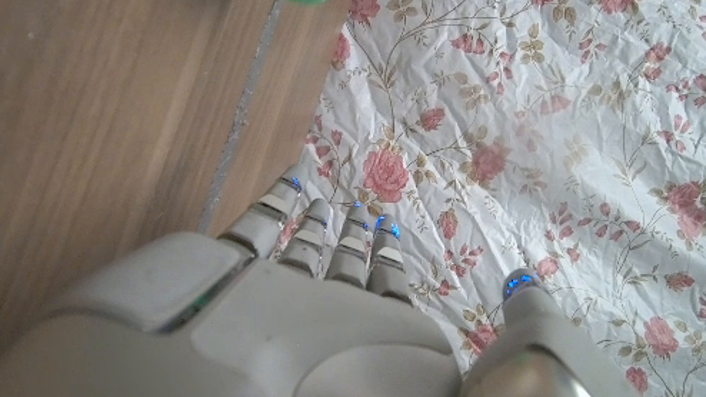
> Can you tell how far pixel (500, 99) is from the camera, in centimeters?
Estimated at 51.5 centimeters.
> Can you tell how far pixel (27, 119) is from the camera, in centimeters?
Estimated at 11.5 centimeters.
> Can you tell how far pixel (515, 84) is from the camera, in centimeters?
Estimated at 51.6 centimeters.
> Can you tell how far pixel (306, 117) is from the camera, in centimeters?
Estimated at 48.4 centimeters.
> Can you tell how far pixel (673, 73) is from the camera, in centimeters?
Estimated at 49.9 centimeters.
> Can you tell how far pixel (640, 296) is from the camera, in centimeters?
Estimated at 51.8 centimeters.
